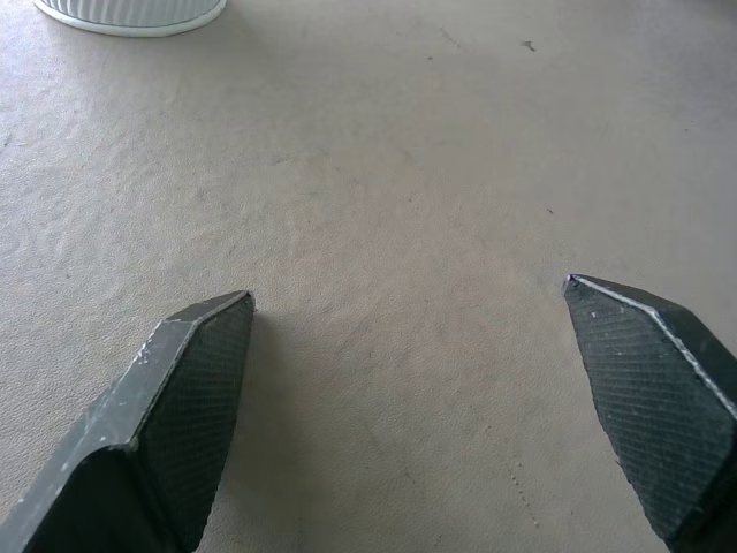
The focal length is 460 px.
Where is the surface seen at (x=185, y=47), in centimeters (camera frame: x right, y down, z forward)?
(-6.6, -8.1, 16.0)

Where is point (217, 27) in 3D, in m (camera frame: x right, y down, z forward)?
(-0.059, -0.094, 0.170)

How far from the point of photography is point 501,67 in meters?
0.19

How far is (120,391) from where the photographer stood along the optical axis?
0.203 ft

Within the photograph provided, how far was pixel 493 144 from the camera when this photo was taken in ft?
0.51

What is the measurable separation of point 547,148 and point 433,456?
0.389ft

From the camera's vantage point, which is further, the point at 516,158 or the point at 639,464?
the point at 516,158

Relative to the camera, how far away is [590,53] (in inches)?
8.50

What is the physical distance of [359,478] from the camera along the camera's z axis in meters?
0.09

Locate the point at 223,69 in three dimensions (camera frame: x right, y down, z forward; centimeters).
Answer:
(-5.1, -7.1, 15.5)

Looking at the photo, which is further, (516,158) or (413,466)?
(516,158)

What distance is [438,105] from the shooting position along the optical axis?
0.16m

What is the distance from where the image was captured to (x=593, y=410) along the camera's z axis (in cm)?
10.2

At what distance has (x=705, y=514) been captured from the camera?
6.1 cm

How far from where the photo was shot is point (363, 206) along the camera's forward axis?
0.420 feet

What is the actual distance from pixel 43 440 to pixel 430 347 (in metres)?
0.08

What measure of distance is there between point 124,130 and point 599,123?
0.555ft

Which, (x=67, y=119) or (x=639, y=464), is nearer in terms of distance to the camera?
(x=639, y=464)

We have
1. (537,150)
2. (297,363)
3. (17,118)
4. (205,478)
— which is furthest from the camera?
(537,150)

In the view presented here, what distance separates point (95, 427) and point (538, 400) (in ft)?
0.28

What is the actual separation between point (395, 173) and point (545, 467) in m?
0.09

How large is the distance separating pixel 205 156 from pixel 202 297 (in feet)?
0.16

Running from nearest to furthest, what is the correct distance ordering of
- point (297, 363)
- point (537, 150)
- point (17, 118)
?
point (297, 363) → point (17, 118) → point (537, 150)
